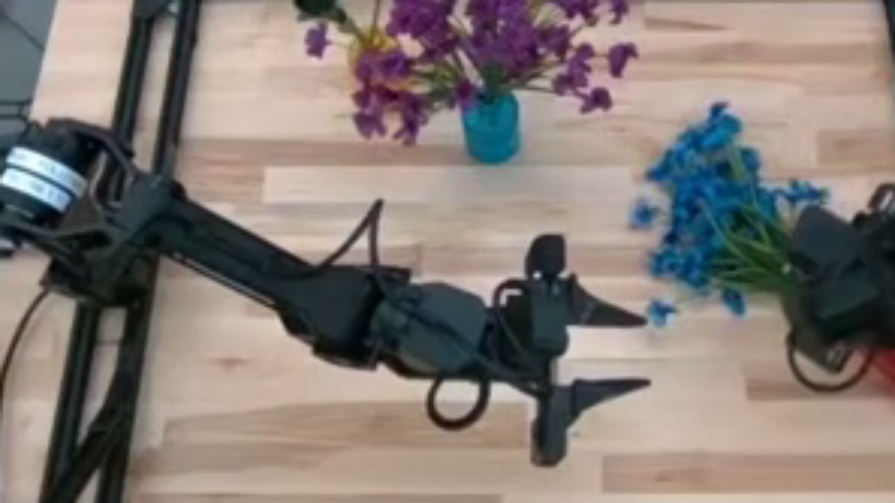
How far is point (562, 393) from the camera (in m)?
0.762
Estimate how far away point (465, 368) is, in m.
0.766
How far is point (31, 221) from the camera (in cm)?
67.3
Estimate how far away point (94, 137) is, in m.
0.692
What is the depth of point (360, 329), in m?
0.757
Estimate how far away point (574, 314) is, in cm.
82.4
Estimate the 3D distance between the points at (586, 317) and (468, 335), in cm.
16.4
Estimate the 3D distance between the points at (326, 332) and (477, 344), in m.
0.118
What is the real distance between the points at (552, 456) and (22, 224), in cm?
41.8
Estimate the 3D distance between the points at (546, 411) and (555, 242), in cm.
14.0
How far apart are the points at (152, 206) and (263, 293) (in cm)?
10.6
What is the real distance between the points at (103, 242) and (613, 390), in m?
0.405
